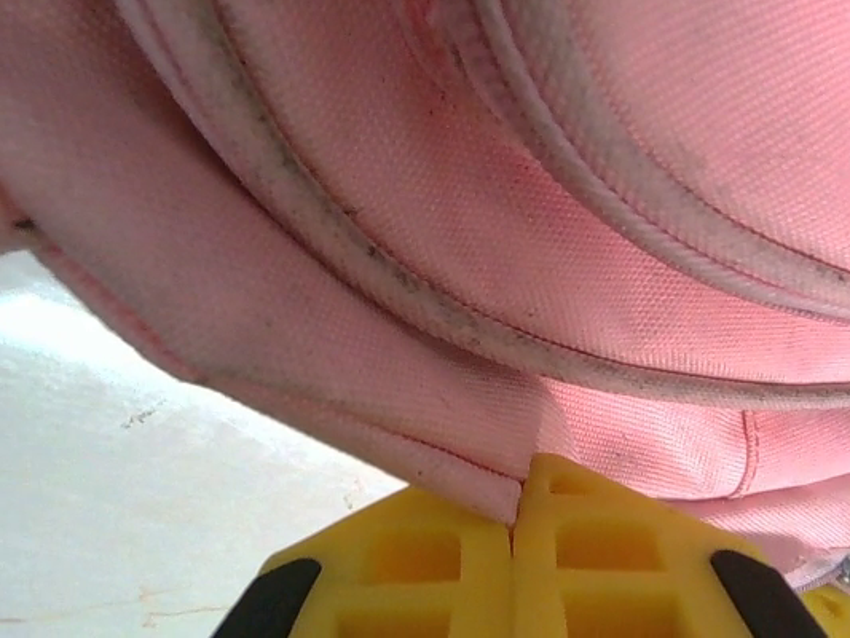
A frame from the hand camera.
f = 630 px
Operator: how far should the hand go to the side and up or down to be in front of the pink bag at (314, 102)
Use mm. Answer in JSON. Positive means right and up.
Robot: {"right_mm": -22, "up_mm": 57}
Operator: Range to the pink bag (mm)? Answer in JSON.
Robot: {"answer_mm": 67}
